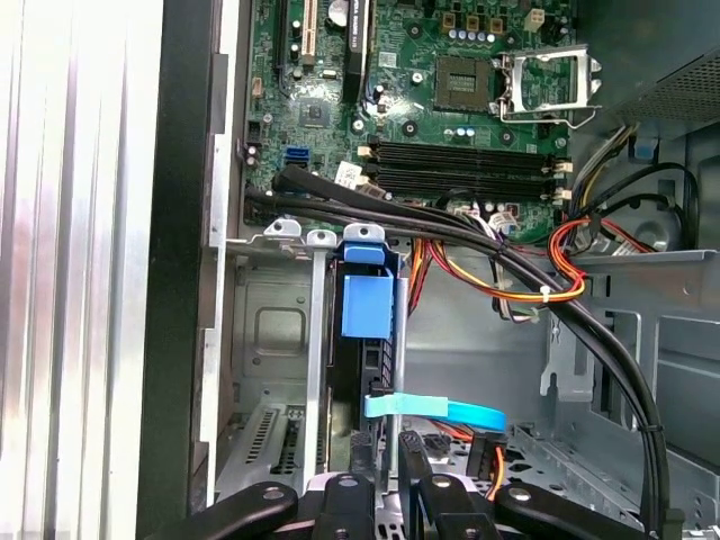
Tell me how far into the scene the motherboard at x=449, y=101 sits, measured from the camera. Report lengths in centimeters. approximately 33.5 cm
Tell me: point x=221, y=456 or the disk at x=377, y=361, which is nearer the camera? the disk at x=377, y=361
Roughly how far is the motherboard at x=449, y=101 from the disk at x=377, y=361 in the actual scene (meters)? approximately 0.227 m
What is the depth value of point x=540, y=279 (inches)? approximately 10.5 in
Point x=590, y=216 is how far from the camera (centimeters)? approximately 31.1 cm
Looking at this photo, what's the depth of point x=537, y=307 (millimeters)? approximately 325 mm
